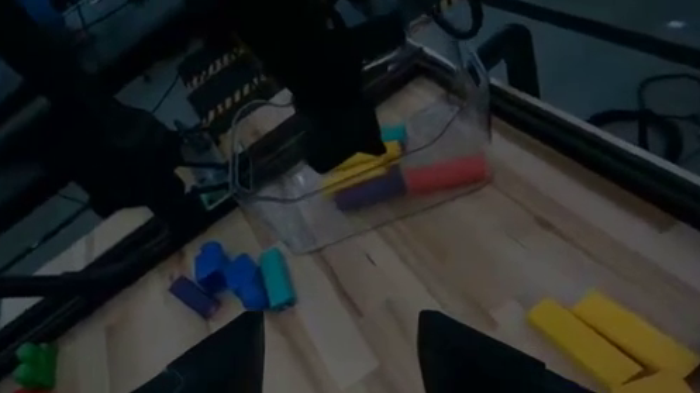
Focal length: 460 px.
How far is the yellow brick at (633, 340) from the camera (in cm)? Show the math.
Actual size ≈ 2.5 cm
Opposite edges: (627, 351), (646, 321)
Size in pixels = √((646 − 627)² + (351 − 321)²) = 36 px
Depth = focal length × actual size ÷ size in pixels = 460 × 2.5 ÷ 36 = 31.9 cm
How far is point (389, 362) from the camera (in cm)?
38.7
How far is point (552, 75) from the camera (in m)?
1.685
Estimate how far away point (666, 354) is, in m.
0.289
